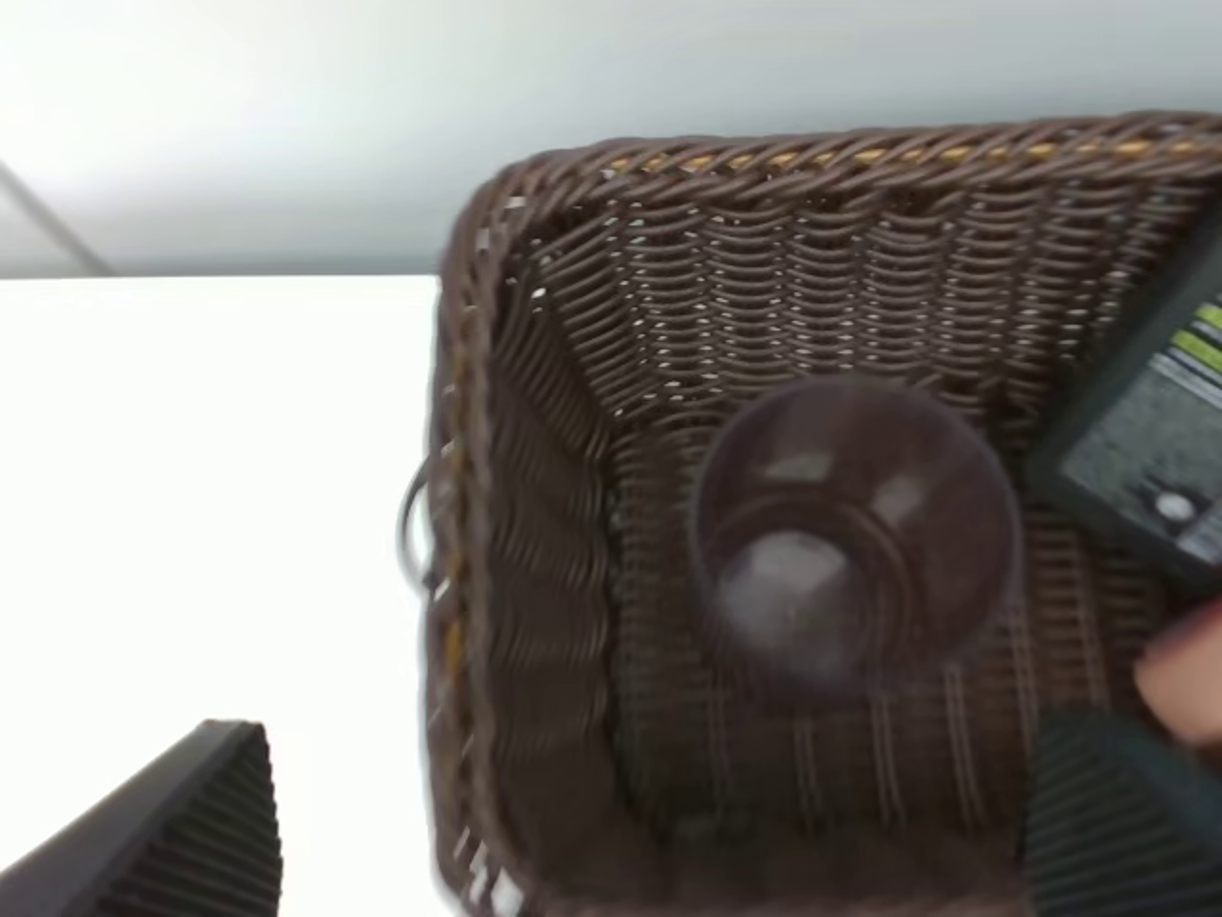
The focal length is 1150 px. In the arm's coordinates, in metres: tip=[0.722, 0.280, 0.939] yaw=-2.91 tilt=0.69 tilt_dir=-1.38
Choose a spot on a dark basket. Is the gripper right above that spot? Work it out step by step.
Dark basket: pixel (638, 285)
Going straight down, the gripper lands at: (610, 781)
Error right in the picture ≈ 0.007 m
Error up in the picture ≈ 0.125 m
Picture right, in the arm's axes = (cos(yaw), sin(yaw)) = (cos(-2.91), sin(-2.91)) = (-0.973, -0.230)
Picture up, in the arm's axes = (-sin(yaw), cos(yaw)) = (0.230, -0.973)
Move = error right · picture right + error up · picture up = 0.007 · (-0.973, -0.230) + 0.125 · (0.230, -0.973) = (0.022, -0.123) m
Target = tip + move = (0.722, 0.280) + (0.022, -0.123) = (0.744, 0.157) m
Distance to move = √(0.022² + (-0.123)²) = 0.125 m
Lined up (within 0.02 m)? 0.125 ≥ 0.02, so no
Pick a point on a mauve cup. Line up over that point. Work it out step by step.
Mauve cup: pixel (854, 520)
Going straight down, the gripper lands at: (610, 781)
Error right in the picture ≈ 0.067 m
Error up in the picture ≈ 0.068 m
Picture right, in the arm's axes = (cos(yaw), sin(yaw)) = (cos(-2.91), sin(-2.91)) = (-0.973, -0.230)
Picture up, in the arm's axes = (-sin(yaw), cos(yaw)) = (0.230, -0.973)
Move = error right · picture right + error up · picture up = 0.067 · (-0.973, -0.230) + 0.068 · (0.230, -0.973) = (-0.050, -0.082) m
Target = tip + move = (0.722, 0.280) + (-0.050, -0.082) = (0.672, 0.198) m
Distance to move = √((-0.050)² + (-0.082)²) = 0.096 m
Lined up already (within 0.02 m)? 0.096 ≥ 0.02, so no
